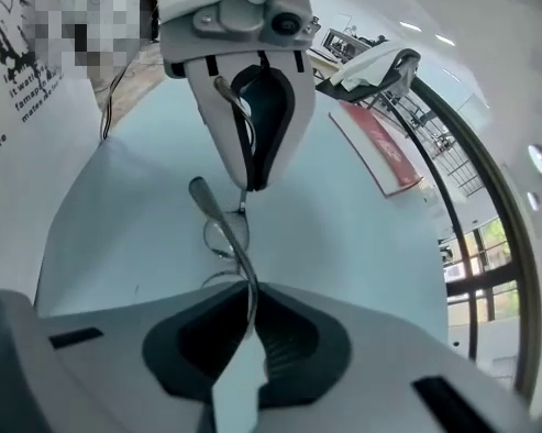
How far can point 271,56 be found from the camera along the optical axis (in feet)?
0.295

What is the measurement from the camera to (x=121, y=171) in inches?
6.55

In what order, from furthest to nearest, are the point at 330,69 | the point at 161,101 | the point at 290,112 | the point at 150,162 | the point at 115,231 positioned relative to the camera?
1. the point at 330,69
2. the point at 161,101
3. the point at 150,162
4. the point at 115,231
5. the point at 290,112

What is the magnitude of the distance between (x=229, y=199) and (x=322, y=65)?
49.46 inches

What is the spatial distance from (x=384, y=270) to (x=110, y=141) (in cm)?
49.3

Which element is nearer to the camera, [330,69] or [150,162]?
[150,162]

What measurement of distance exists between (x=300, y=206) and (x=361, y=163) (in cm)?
23.3

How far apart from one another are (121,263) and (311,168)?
0.308m

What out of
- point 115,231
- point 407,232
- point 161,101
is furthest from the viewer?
point 407,232

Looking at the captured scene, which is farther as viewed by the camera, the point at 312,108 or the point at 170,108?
the point at 170,108

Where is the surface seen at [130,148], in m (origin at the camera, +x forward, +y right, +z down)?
(0.181, -0.204, -0.096)

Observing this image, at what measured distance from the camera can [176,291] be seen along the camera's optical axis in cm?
14.7

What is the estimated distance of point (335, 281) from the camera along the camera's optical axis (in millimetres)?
215

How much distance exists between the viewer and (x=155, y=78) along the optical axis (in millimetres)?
1266

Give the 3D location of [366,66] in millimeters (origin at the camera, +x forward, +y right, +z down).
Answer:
(551, 469, -691)

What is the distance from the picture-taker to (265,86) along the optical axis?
0.381 feet

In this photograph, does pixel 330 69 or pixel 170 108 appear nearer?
pixel 170 108

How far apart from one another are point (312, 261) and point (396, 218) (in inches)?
10.05

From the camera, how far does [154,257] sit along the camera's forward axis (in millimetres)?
151

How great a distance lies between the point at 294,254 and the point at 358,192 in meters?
0.198

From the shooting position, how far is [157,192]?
177 mm

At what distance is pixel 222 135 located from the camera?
0.105 metres

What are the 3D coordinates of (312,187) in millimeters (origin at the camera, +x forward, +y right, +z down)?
(268, 69, -48)
